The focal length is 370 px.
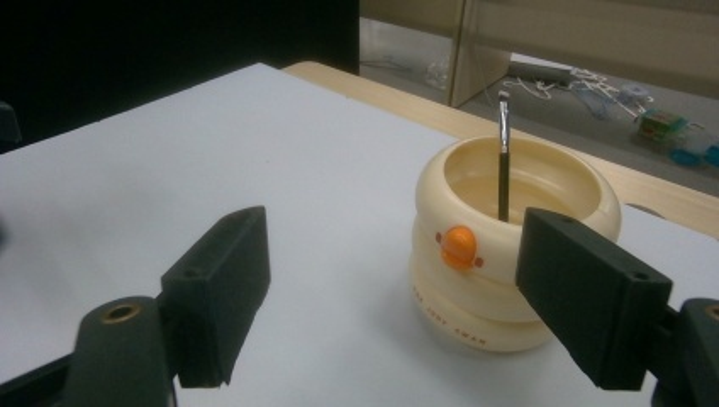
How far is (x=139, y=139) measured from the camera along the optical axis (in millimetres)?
417

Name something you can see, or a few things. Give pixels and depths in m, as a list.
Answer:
- cup [499, 255]: 0.164 m
- stick [504, 160]: 0.215 m

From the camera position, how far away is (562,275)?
0.08m

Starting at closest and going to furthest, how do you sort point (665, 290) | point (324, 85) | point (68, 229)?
point (665, 290)
point (68, 229)
point (324, 85)

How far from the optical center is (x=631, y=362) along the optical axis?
7.0 centimetres

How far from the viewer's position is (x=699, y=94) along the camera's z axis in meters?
1.29

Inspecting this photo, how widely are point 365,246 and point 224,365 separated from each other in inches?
8.84

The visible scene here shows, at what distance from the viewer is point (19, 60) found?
2.222 feet

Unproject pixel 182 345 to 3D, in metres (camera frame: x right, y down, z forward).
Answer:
(-0.032, 0.026, 0.067)

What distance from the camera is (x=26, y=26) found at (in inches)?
26.29

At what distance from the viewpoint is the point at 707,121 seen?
1.67 meters

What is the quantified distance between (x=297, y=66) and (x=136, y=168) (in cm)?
33.4

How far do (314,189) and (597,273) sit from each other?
289mm

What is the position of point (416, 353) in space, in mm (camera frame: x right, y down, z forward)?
(35, 93, 226)

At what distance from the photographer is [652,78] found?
4.411 ft

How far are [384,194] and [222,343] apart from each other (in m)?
0.28

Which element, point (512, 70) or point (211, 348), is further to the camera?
point (512, 70)

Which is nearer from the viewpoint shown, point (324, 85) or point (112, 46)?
point (324, 85)
